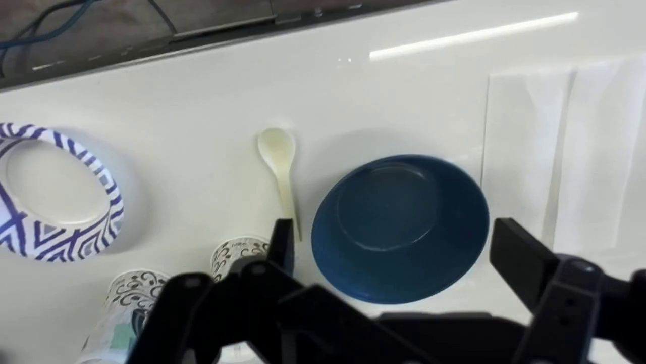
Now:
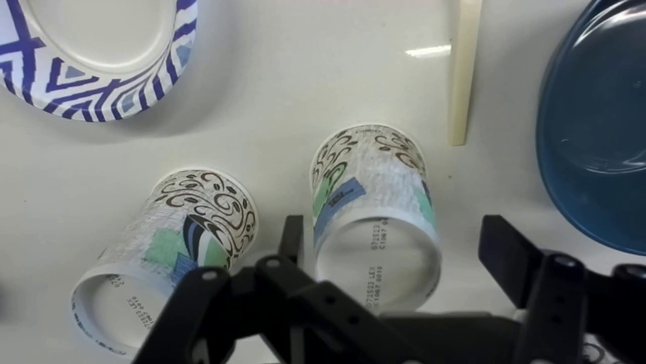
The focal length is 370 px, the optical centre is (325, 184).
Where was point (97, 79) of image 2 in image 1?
[64, 230]
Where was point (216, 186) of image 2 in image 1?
[151, 282]
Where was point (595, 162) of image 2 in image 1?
[374, 245]
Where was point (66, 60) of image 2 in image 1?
[43, 221]
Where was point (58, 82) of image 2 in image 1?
[41, 238]
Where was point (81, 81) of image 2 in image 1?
[54, 234]
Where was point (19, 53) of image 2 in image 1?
[13, 226]
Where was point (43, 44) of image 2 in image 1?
[26, 215]
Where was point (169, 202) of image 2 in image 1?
[122, 302]
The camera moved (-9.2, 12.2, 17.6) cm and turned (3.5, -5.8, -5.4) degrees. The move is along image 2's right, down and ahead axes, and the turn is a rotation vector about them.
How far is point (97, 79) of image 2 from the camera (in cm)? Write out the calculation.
Match in image 1: (64, 230)
Lens distortion: small
Corrected for the turn = (64, 230) rotated by (-3.5, 5.8, 5.4) degrees = (111, 228)
Shift in y = 228 - 79 = 149 px
Pixels from centre = 228 - 184 = 44 px
Depth = (focal length · move down - pixels from centre · move ahead) / shift = (370 · 12.2 - 44 · 17.6) / 149 = (4514 - 774.4) / 149 = 3739.6 / 149 = 25.1 cm
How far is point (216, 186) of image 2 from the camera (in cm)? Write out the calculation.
Match in image 1: (151, 282)
Lens distortion: small
Corrected for the turn = (151, 282) rotated by (-3.5, 5.8, 5.4) degrees = (183, 287)
Shift in y = 287 - 186 = 101 px
Pixels from centre = 287 - 184 = 103 px
Depth = (focal length · move down - pixels from centre · move ahead) / shift = (370 · 12.2 - 103 · 17.6) / 101 = (4514 - 1812.8) / 101 = 2701.2 / 101 = 26.7 cm
